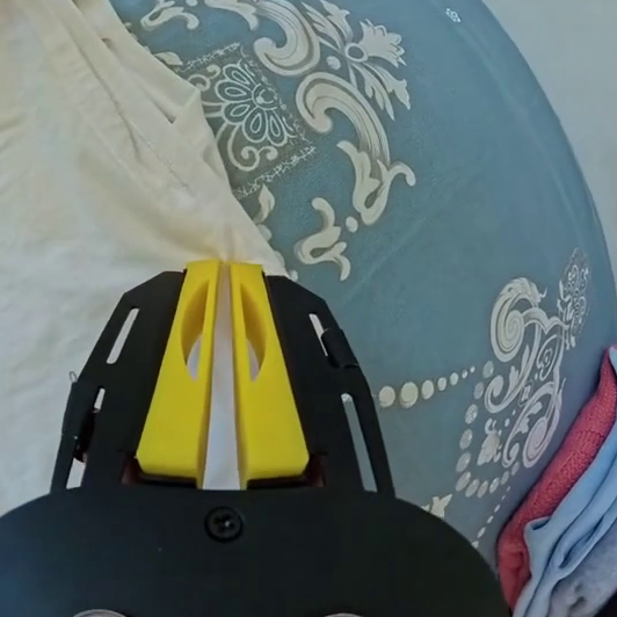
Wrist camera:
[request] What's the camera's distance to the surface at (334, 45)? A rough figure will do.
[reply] Roughly 10 inches.
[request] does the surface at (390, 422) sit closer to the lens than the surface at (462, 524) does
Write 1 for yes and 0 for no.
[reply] 1
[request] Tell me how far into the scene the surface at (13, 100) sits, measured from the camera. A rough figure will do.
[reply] Roughly 5 inches.
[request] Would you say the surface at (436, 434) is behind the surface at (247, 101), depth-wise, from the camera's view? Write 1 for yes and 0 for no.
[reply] 1
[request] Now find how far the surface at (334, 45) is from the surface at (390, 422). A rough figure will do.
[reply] Roughly 14 inches.
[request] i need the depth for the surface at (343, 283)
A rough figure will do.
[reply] Roughly 10 inches.
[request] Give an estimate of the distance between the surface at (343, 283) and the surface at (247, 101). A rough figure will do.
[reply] Roughly 6 inches.
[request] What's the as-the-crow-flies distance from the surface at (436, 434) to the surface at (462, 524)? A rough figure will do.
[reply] Roughly 6 inches.
